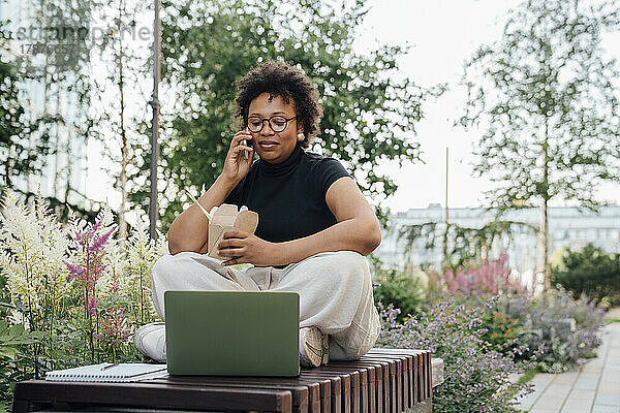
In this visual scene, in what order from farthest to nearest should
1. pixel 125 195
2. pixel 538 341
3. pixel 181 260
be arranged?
pixel 538 341 → pixel 125 195 → pixel 181 260

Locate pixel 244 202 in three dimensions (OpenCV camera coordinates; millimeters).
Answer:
(-217, -12, 2451)

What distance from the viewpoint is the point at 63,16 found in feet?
13.2

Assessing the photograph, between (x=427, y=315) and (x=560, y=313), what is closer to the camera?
(x=427, y=315)

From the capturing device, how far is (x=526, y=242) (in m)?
10.1

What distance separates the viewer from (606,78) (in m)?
9.35

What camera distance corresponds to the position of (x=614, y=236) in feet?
44.1

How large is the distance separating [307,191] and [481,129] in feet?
25.3

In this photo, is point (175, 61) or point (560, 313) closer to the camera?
point (175, 61)

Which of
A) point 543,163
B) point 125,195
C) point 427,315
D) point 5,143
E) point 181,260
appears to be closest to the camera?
point 181,260

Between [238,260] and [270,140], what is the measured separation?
0.48 meters

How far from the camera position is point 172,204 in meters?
5.38

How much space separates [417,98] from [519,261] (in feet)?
17.0

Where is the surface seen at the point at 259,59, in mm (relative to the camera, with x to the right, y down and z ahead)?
(-369, -1085, 5453)

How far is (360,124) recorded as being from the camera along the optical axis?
5434mm

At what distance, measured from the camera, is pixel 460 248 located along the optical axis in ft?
31.2

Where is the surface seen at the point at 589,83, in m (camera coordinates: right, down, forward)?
(3.53, -1.56, 9.34)

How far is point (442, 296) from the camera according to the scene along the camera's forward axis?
683cm

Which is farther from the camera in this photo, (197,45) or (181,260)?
(197,45)

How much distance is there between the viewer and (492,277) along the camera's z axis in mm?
7039

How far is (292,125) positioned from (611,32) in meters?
8.21

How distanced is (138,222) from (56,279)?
576 millimetres

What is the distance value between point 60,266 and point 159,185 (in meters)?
3.12
